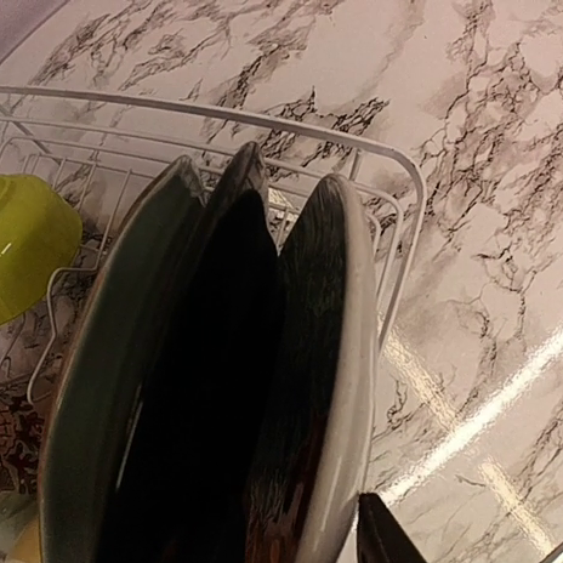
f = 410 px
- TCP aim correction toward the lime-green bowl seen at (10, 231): Left 16.4cm, then up 4.3cm.
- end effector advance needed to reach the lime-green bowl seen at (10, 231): 12.7cm.
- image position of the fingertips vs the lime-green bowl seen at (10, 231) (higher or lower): Lower.
